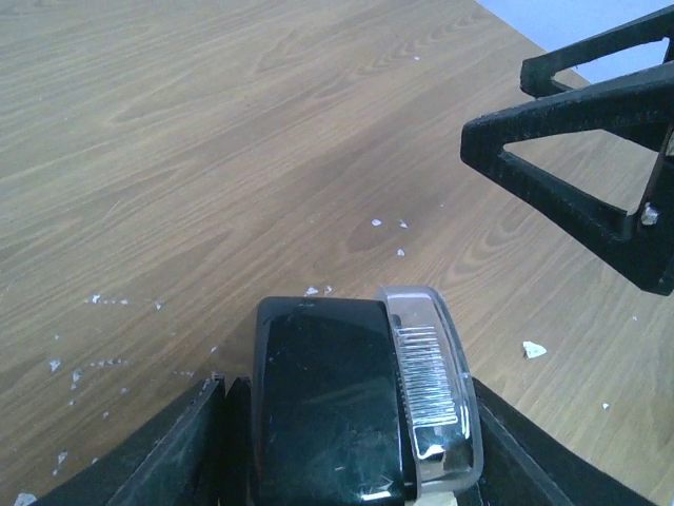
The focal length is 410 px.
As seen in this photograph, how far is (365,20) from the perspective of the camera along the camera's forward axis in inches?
18.05

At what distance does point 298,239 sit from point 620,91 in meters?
0.228

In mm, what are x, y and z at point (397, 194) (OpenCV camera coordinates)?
(52, -53, 347)

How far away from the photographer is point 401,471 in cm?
7.3

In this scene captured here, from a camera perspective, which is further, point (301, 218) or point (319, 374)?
point (301, 218)

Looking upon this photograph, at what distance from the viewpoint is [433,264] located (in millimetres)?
320

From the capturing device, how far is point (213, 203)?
31.3cm

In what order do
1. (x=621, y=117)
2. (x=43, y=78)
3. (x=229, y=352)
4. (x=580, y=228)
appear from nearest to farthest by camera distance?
(x=621, y=117), (x=580, y=228), (x=229, y=352), (x=43, y=78)

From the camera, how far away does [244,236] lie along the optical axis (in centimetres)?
30.4

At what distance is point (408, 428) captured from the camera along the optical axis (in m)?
0.076

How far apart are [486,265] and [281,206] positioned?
0.551 ft

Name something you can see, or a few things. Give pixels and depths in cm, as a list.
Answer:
- small black metronome (325,402): 7.7 cm

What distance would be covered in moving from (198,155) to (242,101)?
0.238 ft

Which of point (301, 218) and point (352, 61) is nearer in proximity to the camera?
point (301, 218)

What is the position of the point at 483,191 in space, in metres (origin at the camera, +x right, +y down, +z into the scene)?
(0.132, -0.058, 0.365)

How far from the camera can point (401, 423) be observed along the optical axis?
0.076 meters

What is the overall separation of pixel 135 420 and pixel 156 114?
242 millimetres

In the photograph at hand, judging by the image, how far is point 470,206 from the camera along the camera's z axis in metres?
0.354
